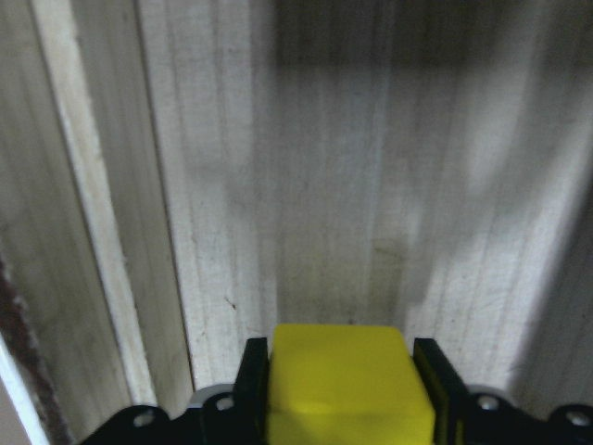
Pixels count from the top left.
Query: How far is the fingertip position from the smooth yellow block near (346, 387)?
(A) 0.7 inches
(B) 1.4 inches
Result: (B)
